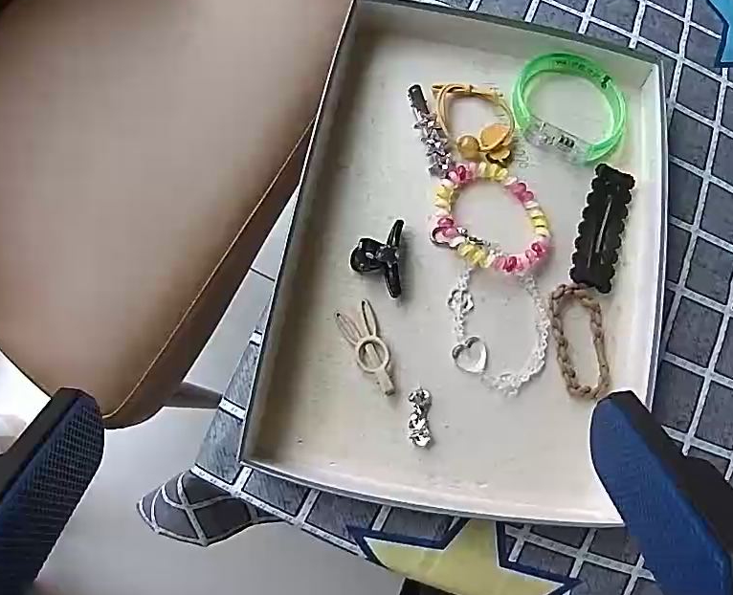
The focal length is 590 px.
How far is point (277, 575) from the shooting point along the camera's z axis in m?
0.855

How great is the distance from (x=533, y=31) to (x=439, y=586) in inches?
13.62

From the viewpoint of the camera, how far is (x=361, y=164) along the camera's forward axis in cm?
35.8

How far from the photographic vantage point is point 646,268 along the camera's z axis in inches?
13.06

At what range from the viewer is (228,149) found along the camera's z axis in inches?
19.55

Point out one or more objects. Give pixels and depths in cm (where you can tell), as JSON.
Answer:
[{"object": "green bangle", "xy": [570, 108]}, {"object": "black hair clip", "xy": [601, 228], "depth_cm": 34.2}, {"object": "silver heart chain", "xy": [499, 338]}, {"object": "white tray", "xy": [331, 242], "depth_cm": 34.9}]

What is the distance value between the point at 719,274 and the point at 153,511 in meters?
0.418

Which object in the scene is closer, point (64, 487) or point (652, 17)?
point (64, 487)

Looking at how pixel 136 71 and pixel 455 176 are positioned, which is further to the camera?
pixel 136 71

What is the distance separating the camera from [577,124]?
36.0 cm

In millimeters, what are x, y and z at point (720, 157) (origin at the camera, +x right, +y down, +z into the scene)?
(254, -92, 359)

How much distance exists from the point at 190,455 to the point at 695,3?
2.981 ft

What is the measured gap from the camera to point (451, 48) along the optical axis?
1.223 ft

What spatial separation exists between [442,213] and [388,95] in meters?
0.092

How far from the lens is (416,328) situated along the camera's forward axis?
337 mm

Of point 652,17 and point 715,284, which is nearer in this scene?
point 715,284

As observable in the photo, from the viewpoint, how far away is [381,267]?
0.330 m

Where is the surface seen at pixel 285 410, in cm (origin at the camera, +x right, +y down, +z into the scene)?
(-4.6, 6.5, 33.2)
